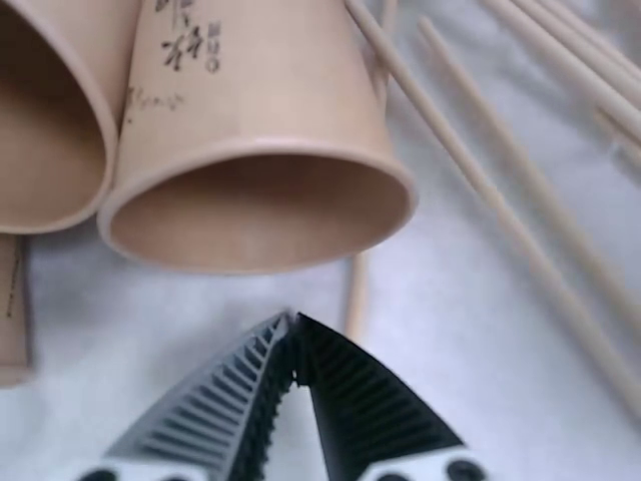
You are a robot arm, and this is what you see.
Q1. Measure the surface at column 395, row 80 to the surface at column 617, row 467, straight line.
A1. 132 mm.

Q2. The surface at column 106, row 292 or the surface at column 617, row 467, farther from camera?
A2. The surface at column 106, row 292.

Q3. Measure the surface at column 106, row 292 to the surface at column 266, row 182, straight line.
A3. 70 mm.

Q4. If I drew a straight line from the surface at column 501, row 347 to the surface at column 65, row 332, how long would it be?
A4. 146 mm.

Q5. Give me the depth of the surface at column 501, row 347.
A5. 133 mm.

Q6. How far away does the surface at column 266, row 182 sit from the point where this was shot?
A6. 148 mm.

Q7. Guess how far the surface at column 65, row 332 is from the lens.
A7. 161 mm.

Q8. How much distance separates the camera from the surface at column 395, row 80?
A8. 152 mm.

